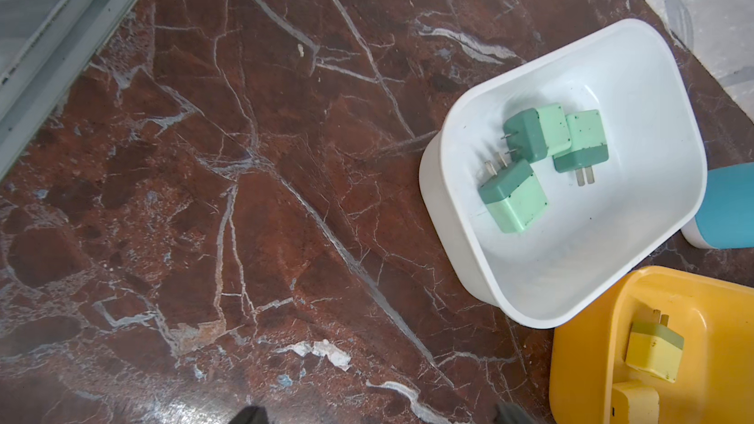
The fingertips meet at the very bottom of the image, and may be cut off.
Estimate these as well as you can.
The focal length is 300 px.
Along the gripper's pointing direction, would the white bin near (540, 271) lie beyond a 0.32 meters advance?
no
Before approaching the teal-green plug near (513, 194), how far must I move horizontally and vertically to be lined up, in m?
Go 0.107 meters right and 0.013 meters up.
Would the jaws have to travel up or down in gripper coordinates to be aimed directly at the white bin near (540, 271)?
It's down.
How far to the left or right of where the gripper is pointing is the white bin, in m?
0.145 meters right, approximately.
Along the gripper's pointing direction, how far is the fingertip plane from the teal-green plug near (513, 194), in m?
0.175 meters forward.
